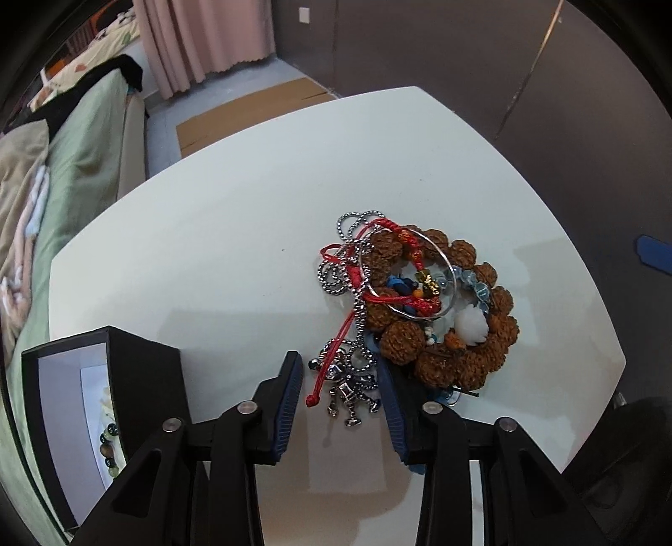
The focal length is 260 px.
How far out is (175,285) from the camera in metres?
0.14

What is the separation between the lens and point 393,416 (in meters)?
0.08

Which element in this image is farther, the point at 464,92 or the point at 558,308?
the point at 464,92

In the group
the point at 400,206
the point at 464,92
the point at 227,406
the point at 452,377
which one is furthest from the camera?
the point at 464,92

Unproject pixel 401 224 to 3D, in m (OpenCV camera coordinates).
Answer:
(0.040, -0.042, 0.153)

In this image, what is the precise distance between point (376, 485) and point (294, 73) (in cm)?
155.0

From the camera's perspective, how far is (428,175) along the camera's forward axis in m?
0.17

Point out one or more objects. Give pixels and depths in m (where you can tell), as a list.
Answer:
- thin silver bangle [437,276]
- brown seed-bead bracelet [495,352]
- silver charm [350,395]: 0.120 m
- ball chain [342,256]
- black jewelry box [105,403]
- white table [219,261]: 0.143 m

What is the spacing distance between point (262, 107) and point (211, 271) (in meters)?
1.08

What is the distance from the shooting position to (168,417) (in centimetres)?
9.2

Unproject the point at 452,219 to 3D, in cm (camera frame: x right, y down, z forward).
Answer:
(7.7, -4.8, 15.6)

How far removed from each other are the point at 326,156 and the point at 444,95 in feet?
1.95

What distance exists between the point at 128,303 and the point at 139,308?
13mm

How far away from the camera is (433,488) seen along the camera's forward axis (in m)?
0.05

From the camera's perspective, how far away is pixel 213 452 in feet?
0.18

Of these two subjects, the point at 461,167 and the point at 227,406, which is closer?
the point at 227,406

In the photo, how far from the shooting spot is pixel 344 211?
156 mm

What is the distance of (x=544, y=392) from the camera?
0.12 metres
